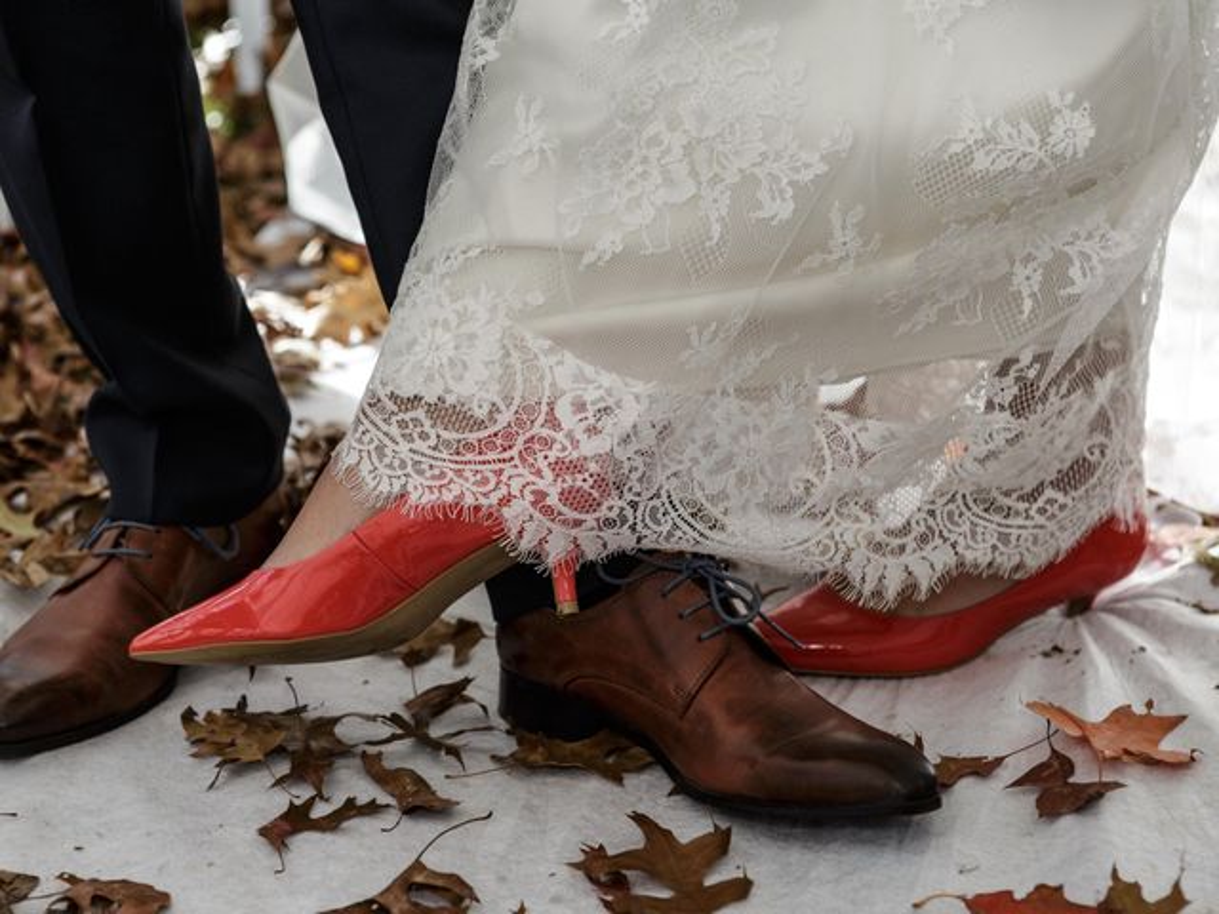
<question>For the brown leather dress shoe located at <703, 705>, is its width over 0.9 feet?</question>
<answer>no</answer>
<question>Q: distance between the red fallen leaf located at <1120, 734> and the brown shoe sole located at <591, 720>? A rough figure will do. Reply in plain English.</question>
<answer>Just about 1 foot.</answer>
<question>what depth is the red patent leather shoe located at <343, 596> at
A rough figure will do. Reply in plain English.</question>
<answer>Looks like 4 feet.</answer>
